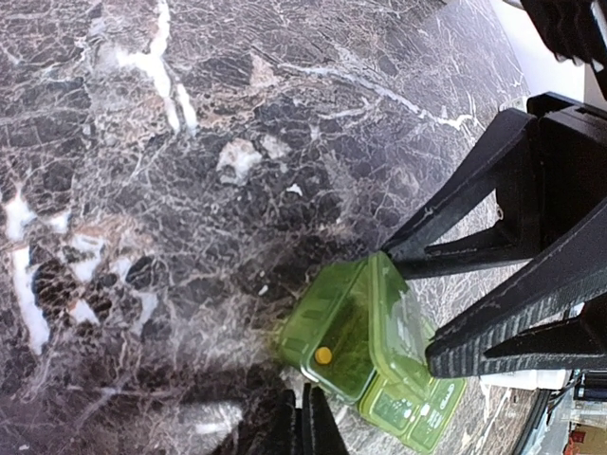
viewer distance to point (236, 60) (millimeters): 102
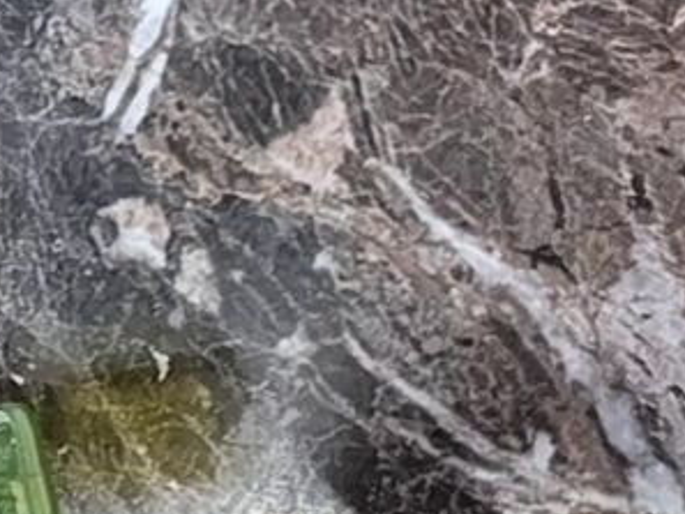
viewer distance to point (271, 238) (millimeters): 120
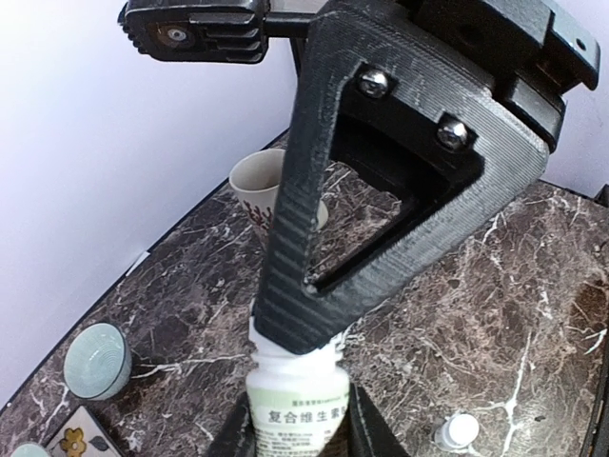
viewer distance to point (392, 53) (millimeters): 63
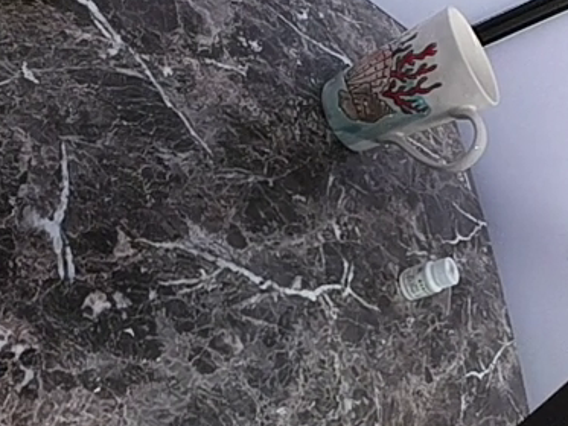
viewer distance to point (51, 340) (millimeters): 217
